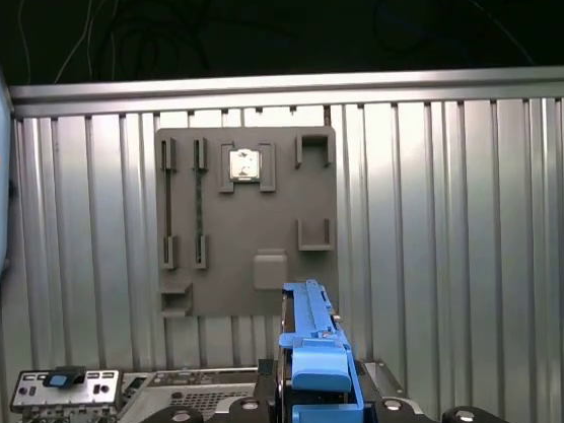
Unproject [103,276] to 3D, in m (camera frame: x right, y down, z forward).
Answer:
(-0.208, 0.076, 0.468)

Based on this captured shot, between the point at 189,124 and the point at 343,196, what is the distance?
0.651 ft

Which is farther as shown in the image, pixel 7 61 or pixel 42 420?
pixel 7 61

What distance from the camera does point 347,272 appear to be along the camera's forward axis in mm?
469

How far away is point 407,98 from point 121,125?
13.19 inches

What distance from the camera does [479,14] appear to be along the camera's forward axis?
128.9cm

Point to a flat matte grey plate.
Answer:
(243, 219)

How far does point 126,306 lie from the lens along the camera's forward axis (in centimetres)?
46.8

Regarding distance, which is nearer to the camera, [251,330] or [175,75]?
[251,330]

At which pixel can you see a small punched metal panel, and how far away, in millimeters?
(67, 385), 336 millimeters

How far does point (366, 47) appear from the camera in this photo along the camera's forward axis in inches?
50.58

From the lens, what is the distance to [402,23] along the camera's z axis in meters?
1.284

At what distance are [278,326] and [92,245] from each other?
0.774 ft

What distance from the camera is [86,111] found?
46.8 centimetres

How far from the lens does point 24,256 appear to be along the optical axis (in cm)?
46.8

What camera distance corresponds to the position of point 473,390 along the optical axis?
18.43 inches

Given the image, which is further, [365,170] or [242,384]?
[365,170]

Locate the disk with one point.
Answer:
(310, 326)

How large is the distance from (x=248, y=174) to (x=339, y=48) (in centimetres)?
98.7

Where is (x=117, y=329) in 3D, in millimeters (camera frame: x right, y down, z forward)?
(-193, 138, 468)
